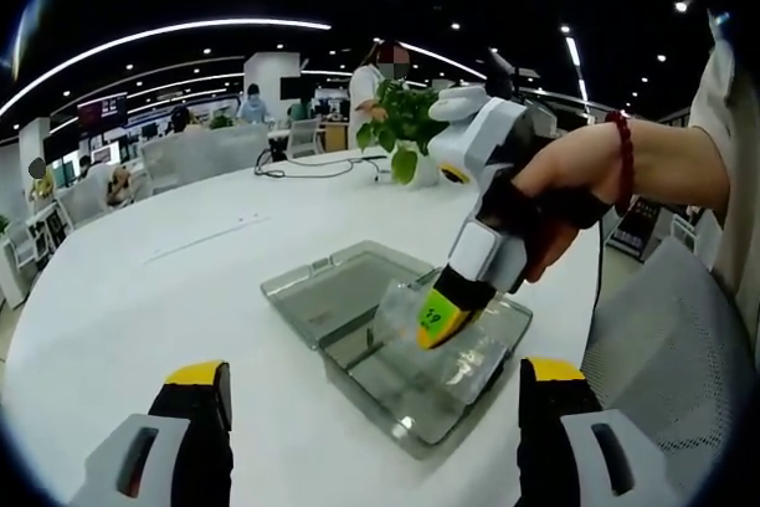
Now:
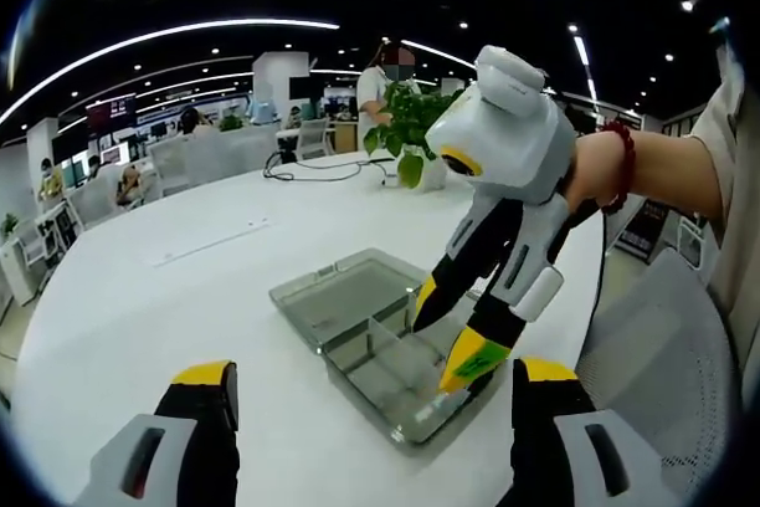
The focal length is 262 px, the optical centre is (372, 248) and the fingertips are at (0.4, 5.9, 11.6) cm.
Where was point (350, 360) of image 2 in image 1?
[351, 356]
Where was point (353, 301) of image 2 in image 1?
[349, 294]
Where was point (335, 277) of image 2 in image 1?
[331, 270]
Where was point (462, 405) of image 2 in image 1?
[472, 405]
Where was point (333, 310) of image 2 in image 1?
[329, 304]
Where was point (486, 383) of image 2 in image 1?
[493, 381]
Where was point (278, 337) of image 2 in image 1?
[272, 332]
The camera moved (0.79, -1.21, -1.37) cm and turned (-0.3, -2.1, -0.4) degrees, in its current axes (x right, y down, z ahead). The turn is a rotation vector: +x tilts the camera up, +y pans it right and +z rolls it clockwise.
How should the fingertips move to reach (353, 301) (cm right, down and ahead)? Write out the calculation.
Same point in image 1: (349, 294)
Lens distortion: small
Without the rotation = (349, 294) rotated by (0.3, 2.1, 0.4) degrees = (358, 292)
Shift in y = 292 - 301 = -9 px, too small to triangulate
Estimated depth ≈ 28.6 cm
Right of the camera = (x - centre x) * depth / focal length = (353 - 372) * 28.6 / 262 = -2.1 cm
Down from the camera = (y - centre y) * depth / focal length = (301 - 248) * 28.6 / 262 = 5.8 cm
Offset = (right, down, depth) - fingertips = (-2.1, 5.8, 28.6) - (0.4, 5.9, 11.6) = (-2.5, -0.1, 17.0) cm
Between the fingers? no
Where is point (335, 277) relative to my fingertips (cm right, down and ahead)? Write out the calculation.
Same point in image 1: (331, 270)
Lens distortion: small
Without the rotation = (331, 270) rotated by (0.3, 2.1, 0.4) degrees = (341, 268)
Shift in y = 268 - 277 = -9 px, too small to triangulate
Estimated depth ≈ 32.6 cm
Right of the camera = (x - centre x) * depth / focal length = (335 - 372) * 32.6 / 262 = -4.6 cm
Down from the camera = (y - centre y) * depth / focal length = (277 - 248) * 32.6 / 262 = 3.6 cm
Offset = (right, down, depth) - fingertips = (-4.6, 3.6, 32.6) - (0.4, 5.9, 11.6) = (-5.0, -2.3, 21.0) cm
Between the fingers? no
